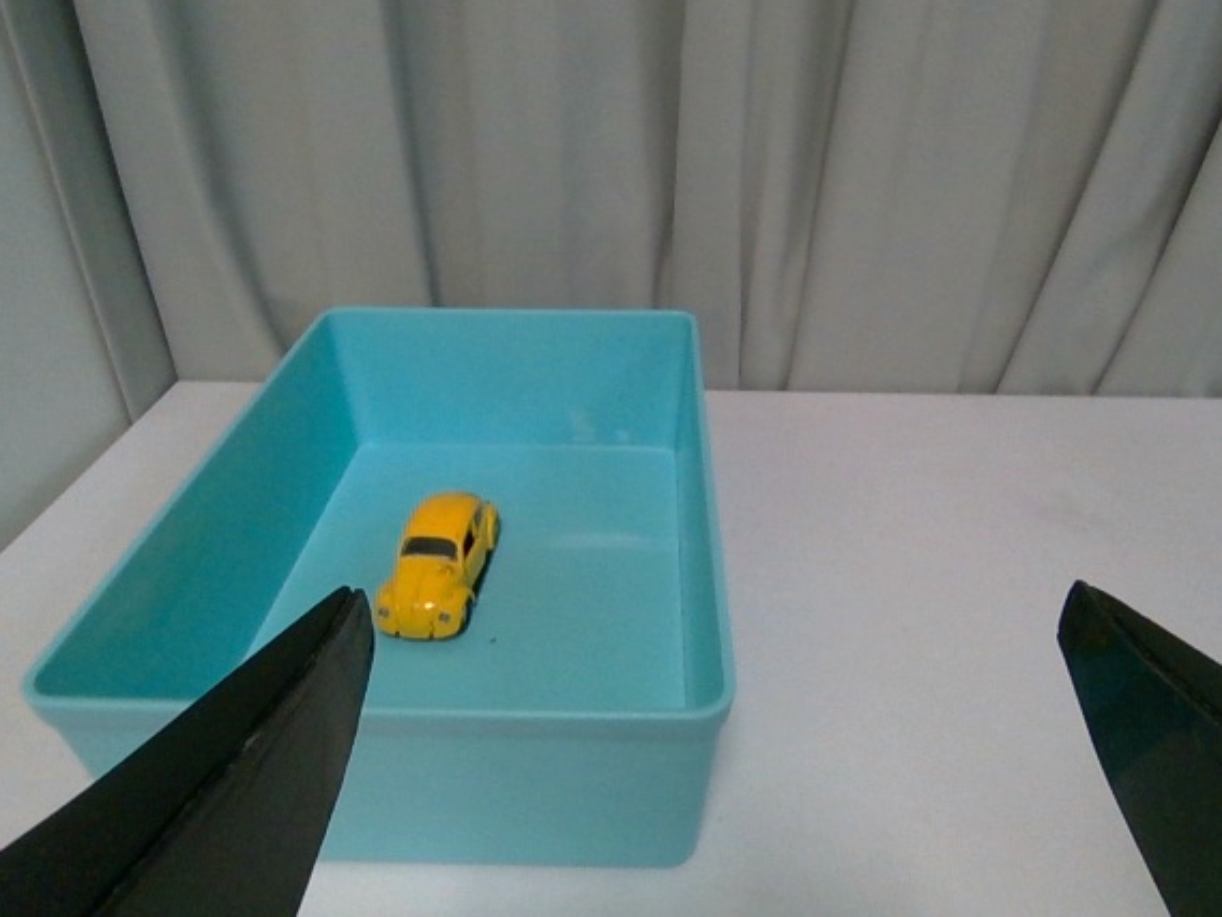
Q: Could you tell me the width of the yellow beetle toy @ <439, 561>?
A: 41 mm.
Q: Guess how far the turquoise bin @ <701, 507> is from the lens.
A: 372 mm.
